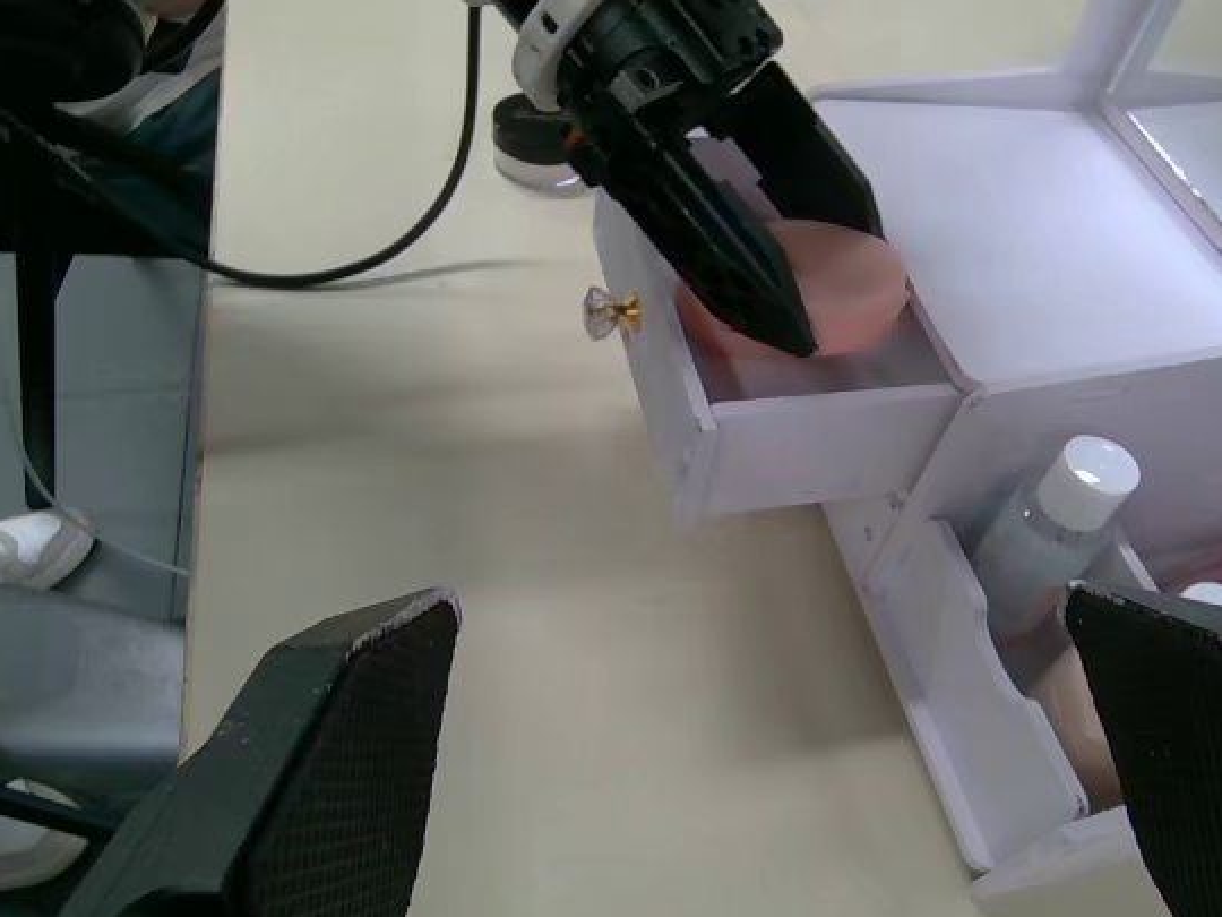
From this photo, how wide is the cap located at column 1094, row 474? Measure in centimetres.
2.8 cm
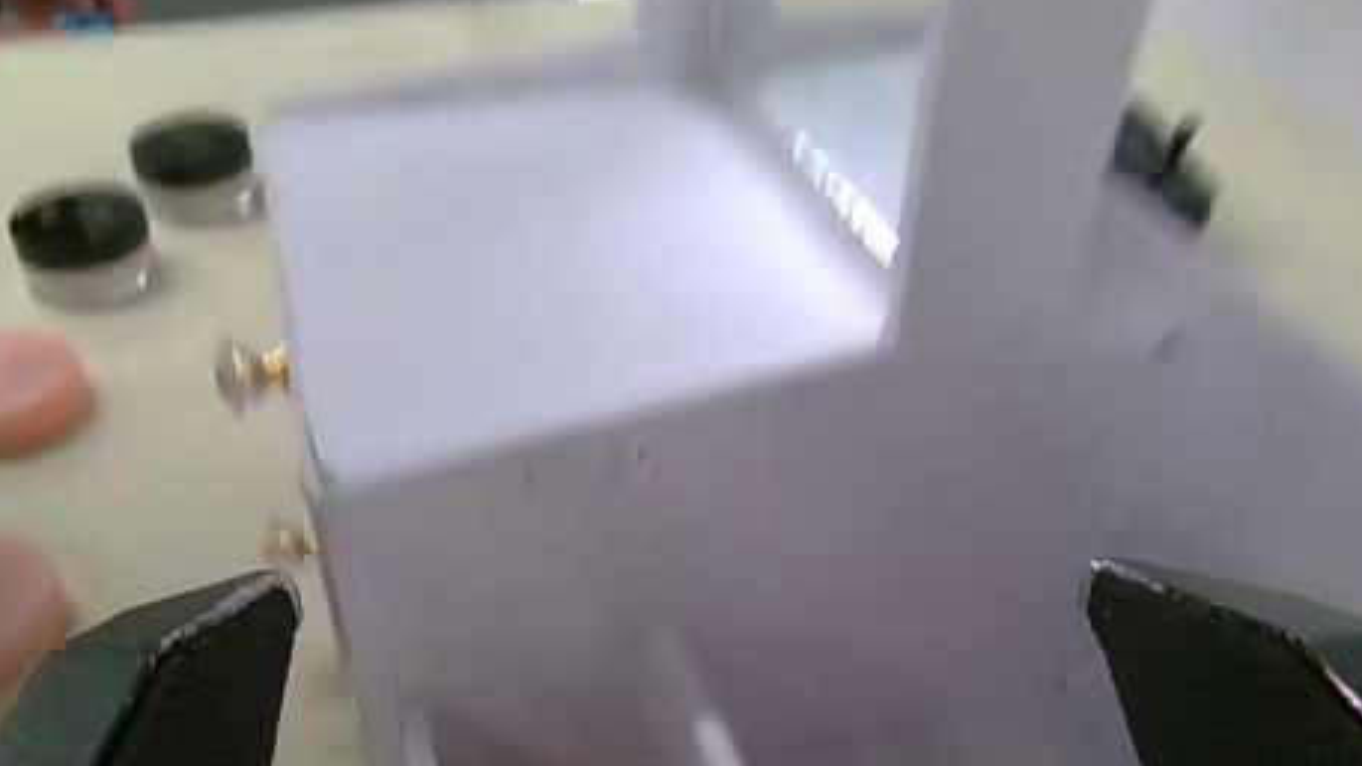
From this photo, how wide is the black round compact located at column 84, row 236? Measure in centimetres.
4.9 cm
